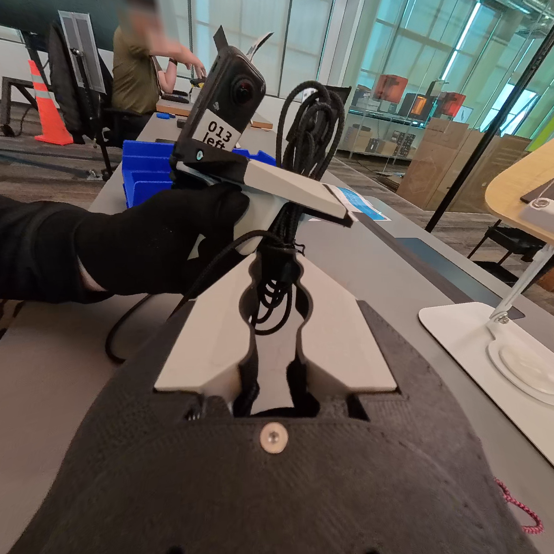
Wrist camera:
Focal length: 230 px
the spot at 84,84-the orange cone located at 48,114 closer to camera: The spot at 84,84
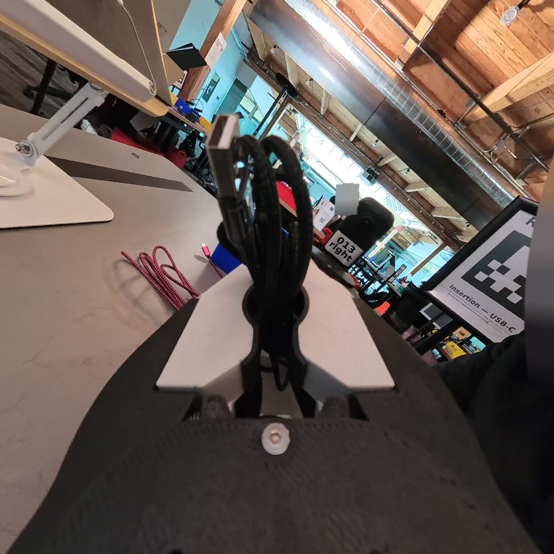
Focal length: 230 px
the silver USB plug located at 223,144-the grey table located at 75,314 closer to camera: The silver USB plug
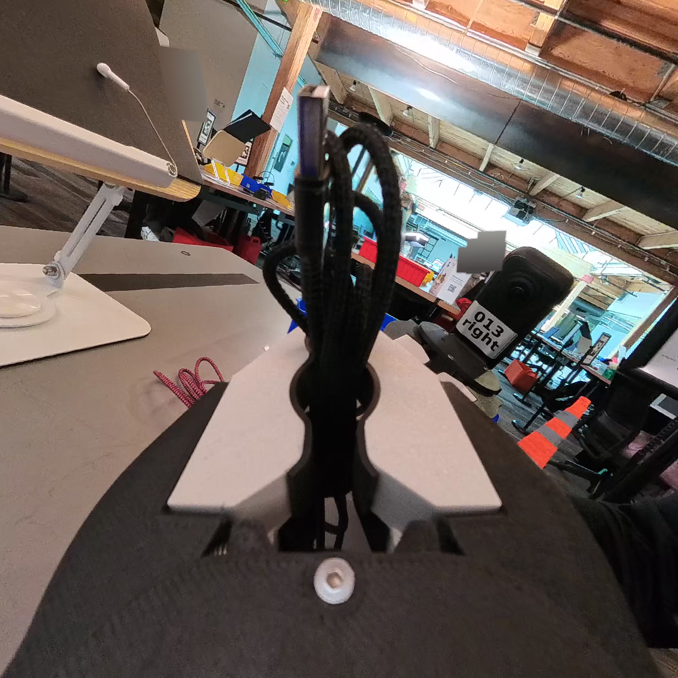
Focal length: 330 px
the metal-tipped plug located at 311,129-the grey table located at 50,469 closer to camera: The metal-tipped plug
